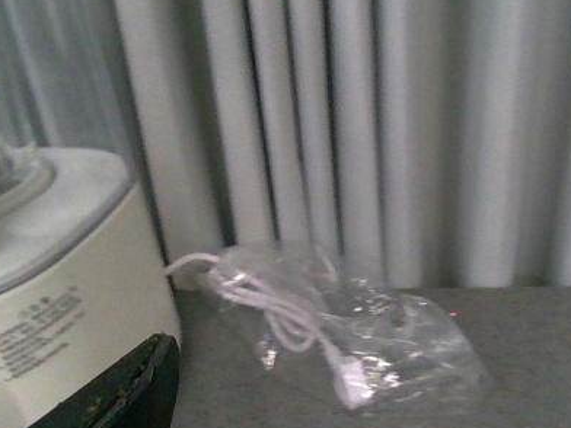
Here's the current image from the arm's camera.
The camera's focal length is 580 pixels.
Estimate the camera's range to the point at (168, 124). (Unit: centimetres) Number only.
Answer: 48.6
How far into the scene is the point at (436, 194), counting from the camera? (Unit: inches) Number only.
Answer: 20.0
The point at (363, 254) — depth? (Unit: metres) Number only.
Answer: 0.518
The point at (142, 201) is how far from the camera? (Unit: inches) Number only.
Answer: 15.8
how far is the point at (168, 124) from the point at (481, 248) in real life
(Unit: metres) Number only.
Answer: 0.295
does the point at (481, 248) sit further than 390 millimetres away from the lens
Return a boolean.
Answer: true
